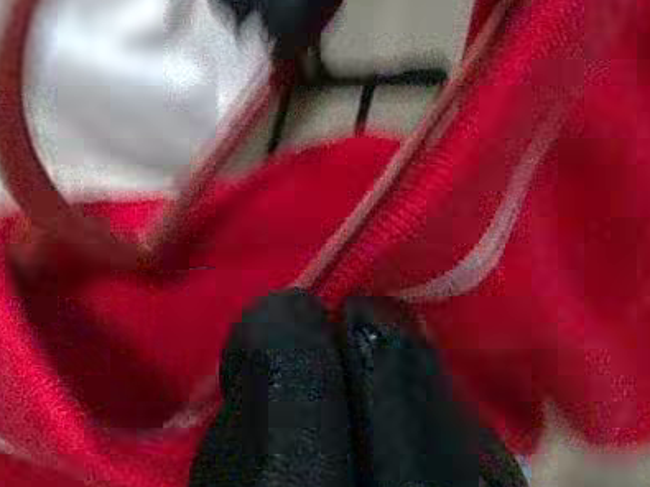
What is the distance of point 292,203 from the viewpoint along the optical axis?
5.56 inches

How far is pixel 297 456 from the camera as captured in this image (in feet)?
0.20

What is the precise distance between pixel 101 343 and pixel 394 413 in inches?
3.04

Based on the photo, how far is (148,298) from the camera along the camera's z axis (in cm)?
13.7

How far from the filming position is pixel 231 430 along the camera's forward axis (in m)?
0.07

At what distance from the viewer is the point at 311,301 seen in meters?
0.09

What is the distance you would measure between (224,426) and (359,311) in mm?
26

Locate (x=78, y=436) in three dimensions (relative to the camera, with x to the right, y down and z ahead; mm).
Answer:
(-35, 28, 91)

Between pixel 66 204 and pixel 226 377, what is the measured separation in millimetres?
59

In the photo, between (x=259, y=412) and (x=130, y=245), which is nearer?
(x=259, y=412)

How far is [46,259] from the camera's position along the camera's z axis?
120 millimetres

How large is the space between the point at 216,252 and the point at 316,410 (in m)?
0.08

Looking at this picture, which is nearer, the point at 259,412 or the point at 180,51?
the point at 259,412

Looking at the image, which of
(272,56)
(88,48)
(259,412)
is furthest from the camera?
(88,48)

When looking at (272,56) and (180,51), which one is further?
(180,51)

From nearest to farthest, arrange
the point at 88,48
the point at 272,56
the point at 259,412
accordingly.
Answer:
1. the point at 259,412
2. the point at 272,56
3. the point at 88,48

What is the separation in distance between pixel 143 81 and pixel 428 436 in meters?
0.68

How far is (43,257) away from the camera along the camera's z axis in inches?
4.70

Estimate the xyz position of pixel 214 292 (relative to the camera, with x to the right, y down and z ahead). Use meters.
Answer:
(-0.024, 0.011, 0.142)

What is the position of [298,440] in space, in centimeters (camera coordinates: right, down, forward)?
(-0.3, 1.9, 6.2)

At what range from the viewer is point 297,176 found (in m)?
0.14

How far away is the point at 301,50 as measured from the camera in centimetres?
12.5
